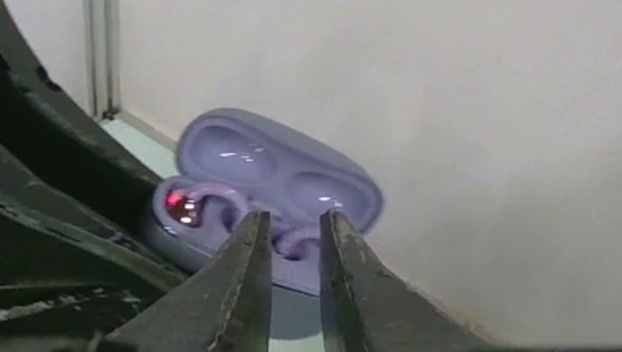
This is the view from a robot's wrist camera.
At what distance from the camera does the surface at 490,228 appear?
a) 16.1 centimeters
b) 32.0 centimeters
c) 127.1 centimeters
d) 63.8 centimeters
d)
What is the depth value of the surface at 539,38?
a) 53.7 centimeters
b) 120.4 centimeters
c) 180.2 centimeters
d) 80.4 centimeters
a)
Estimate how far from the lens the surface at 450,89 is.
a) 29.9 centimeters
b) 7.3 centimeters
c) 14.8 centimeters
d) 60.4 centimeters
d)
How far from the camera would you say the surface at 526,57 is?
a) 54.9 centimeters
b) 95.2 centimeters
a)
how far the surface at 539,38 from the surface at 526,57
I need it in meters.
0.019 meters
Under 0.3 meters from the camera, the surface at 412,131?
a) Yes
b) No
b)
